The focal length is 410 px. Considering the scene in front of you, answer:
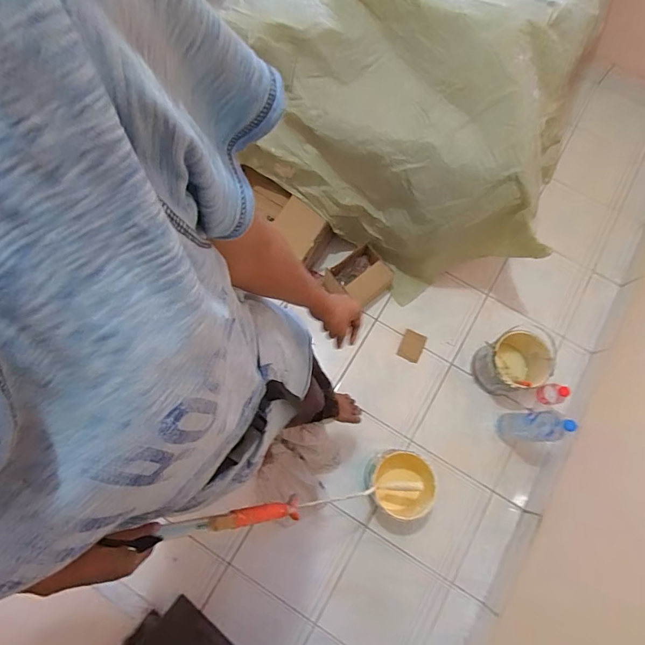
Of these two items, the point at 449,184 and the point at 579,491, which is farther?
the point at 579,491

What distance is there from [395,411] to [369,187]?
2.498 ft

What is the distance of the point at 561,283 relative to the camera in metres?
1.742

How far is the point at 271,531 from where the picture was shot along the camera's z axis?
1.317 meters

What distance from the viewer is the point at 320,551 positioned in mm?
1307

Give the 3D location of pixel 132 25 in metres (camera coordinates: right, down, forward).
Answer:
(-0.075, -0.117, 0.161)

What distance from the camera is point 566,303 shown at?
172.2 cm

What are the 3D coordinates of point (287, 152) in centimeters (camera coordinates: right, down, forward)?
(-10.5, -51.2, 123.0)

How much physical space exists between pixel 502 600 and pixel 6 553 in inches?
57.84

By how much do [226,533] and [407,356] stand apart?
0.844 meters

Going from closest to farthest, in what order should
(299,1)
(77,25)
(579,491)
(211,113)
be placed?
1. (77,25)
2. (211,113)
3. (299,1)
4. (579,491)

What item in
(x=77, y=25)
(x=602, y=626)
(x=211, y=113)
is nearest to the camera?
(x=77, y=25)

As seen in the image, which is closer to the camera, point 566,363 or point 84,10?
point 84,10

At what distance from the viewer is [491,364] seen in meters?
1.319

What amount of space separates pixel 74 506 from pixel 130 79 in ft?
0.675

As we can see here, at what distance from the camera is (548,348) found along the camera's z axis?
1317 millimetres

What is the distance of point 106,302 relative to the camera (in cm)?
18.7

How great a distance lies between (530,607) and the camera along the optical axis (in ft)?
4.240

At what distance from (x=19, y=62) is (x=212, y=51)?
9.8cm

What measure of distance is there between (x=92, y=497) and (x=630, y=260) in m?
2.121

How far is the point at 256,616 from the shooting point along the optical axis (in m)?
1.254

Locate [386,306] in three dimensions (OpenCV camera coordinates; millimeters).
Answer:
(243, -62, 1540)

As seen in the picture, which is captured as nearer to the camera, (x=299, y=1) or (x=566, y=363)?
(x=299, y=1)
